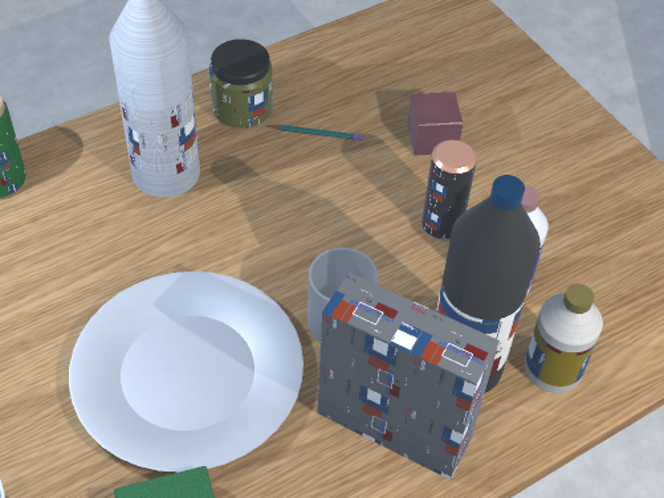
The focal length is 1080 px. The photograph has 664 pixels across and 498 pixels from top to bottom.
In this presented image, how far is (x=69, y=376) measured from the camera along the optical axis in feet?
3.928

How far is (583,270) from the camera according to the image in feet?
4.369

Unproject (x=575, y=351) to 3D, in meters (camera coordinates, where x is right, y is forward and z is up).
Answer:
(0.261, 1.155, -0.110)

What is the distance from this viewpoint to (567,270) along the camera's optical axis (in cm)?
133.1

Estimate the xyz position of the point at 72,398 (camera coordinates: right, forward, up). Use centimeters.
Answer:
(-28.3, 118.1, -16.2)

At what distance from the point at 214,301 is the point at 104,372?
15.2 centimetres

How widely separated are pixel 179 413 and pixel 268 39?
5.291ft

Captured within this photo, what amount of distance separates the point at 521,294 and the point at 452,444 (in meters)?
0.168

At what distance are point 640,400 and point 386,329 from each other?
368mm

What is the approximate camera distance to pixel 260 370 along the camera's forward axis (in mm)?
1223

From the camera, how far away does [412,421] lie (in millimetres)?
1105

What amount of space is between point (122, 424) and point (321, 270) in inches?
10.96

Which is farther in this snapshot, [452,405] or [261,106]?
[261,106]

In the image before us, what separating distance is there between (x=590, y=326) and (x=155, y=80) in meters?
0.552

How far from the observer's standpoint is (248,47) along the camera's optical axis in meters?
1.419

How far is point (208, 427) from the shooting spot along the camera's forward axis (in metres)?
1.179

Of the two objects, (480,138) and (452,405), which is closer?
(452,405)

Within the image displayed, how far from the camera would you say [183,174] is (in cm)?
136.0

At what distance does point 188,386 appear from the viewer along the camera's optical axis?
1.210 meters

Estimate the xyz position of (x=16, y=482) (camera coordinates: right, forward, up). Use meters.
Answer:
(-0.330, 1.138, -0.244)
